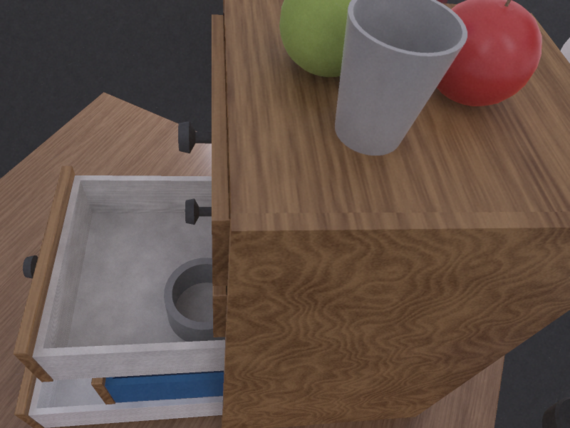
Query: Camera distance of the cup near (390, 73) (m)? Just the number.
Result: 0.258
Query: Camera distance of the surface at (414, 185) (m)? Just the number.
Result: 0.309
Query: Camera distance of the surface at (38, 161) (m)? Just the number.
Result: 0.977
